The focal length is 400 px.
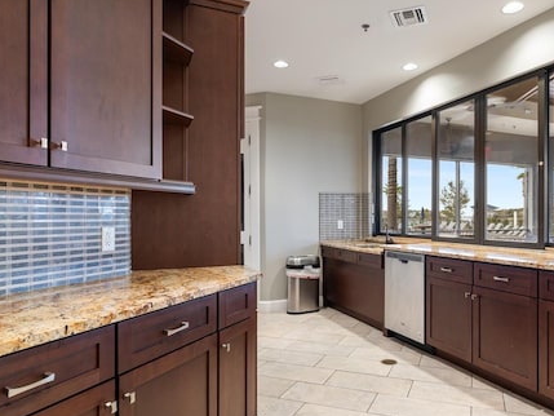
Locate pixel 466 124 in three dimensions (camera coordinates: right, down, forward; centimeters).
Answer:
(192, -84, 377)

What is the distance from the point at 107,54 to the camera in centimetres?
171

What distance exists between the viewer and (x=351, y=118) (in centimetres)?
546

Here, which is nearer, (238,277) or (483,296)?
(238,277)

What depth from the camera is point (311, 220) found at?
5.24 m

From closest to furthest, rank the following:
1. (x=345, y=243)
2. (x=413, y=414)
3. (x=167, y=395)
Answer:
(x=167, y=395) → (x=413, y=414) → (x=345, y=243)

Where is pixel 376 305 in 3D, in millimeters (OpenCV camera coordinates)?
(1062, 1027, 4160)

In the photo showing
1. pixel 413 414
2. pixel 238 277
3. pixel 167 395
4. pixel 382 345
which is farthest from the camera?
pixel 382 345

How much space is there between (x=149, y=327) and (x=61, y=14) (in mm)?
1168

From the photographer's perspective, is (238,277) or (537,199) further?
(537,199)

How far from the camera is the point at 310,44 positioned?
3.55 meters

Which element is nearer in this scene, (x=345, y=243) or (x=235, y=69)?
(x=235, y=69)

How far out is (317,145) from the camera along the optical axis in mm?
5263

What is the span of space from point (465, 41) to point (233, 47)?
2.15m

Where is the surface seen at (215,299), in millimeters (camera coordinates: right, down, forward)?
(-270, 410, 1882)

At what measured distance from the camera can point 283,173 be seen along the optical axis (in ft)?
16.8

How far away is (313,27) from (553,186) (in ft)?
7.57

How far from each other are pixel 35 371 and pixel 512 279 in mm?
2594

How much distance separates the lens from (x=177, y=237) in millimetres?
2424

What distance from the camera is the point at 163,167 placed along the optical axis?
7.84 feet

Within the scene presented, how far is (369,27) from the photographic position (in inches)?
123

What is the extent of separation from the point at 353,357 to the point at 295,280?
157 centimetres

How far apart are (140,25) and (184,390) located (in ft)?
5.21
